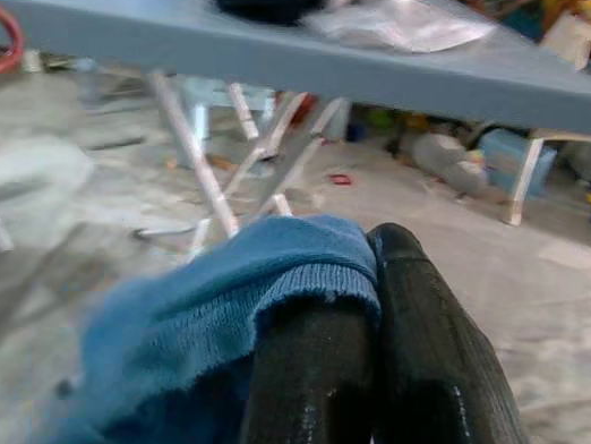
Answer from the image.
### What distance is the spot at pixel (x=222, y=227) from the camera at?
800 mm.

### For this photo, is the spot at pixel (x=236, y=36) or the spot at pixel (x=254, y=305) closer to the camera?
The spot at pixel (x=254, y=305).

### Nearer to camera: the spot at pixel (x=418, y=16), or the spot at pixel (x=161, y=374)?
The spot at pixel (x=161, y=374).

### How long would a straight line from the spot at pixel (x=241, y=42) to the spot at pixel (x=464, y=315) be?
404 mm.

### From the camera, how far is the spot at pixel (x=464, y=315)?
65 mm.

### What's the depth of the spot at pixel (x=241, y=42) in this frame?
422 mm.

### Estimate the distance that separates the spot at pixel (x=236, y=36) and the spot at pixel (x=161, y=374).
386 mm.

